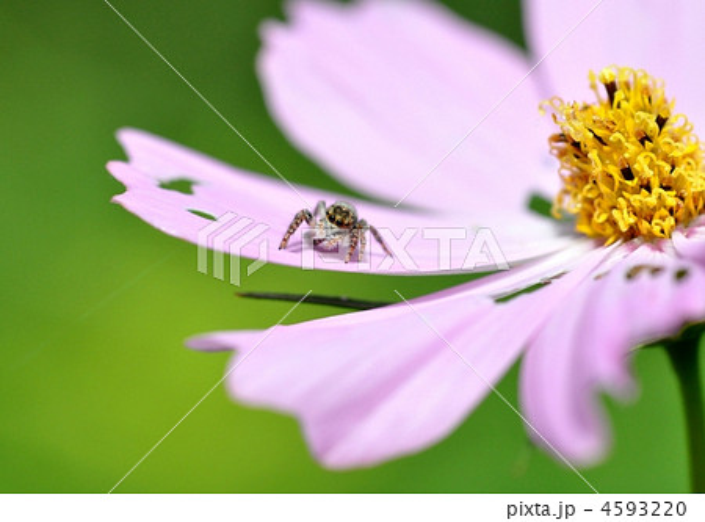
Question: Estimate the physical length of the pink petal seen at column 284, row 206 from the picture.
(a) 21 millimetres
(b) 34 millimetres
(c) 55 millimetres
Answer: b

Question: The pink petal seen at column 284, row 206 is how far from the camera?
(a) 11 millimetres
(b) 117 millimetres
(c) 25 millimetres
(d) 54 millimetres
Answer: b

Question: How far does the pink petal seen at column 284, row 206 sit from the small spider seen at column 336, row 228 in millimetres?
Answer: 8 millimetres.

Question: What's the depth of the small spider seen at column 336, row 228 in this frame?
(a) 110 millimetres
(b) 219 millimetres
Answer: a

